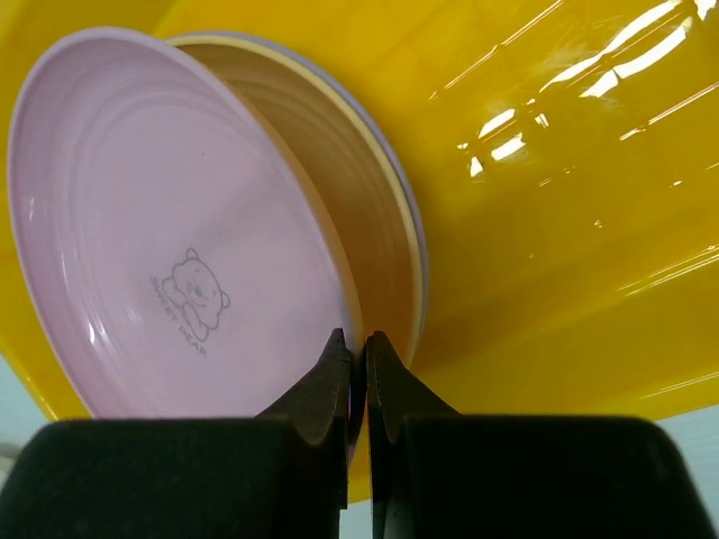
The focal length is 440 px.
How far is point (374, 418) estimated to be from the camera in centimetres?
8.0

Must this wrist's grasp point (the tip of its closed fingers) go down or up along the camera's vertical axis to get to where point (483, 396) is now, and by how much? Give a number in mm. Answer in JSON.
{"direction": "down", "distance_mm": 28}

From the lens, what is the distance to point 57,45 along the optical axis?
0.152 meters

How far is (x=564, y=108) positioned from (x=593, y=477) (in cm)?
16.0

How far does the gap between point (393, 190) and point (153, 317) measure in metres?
0.132

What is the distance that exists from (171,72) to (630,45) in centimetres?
15.5

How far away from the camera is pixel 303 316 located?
0.527ft

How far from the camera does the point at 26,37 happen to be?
0.588 feet

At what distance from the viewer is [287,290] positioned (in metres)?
0.161

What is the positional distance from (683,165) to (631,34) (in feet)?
0.158

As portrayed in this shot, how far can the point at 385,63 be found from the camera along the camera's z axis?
0.180 meters

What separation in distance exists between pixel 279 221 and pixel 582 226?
11.5 centimetres

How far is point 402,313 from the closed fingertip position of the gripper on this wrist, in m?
0.037

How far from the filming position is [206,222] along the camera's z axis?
0.172 metres

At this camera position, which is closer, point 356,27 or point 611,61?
point 611,61

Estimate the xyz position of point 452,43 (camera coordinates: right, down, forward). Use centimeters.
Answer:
(3.2, -8.9, 16.8)

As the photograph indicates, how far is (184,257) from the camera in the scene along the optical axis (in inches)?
7.32

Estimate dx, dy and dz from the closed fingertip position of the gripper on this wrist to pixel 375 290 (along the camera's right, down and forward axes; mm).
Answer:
(6, -15, 33)

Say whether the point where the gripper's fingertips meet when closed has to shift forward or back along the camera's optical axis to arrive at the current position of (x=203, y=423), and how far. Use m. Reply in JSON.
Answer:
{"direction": "back", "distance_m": 0.115}

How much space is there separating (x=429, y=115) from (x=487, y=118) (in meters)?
0.023

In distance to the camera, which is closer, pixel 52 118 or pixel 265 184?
pixel 265 184

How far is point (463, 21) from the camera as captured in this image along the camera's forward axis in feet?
0.540

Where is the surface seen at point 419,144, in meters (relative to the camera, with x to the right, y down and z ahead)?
(0.022, -0.055, 0.184)

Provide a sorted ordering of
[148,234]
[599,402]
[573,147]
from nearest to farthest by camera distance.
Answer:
[599,402] < [573,147] < [148,234]

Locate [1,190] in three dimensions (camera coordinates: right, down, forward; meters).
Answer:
(-0.209, -0.048, 0.250)

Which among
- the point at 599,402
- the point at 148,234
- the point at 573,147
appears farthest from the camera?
the point at 148,234
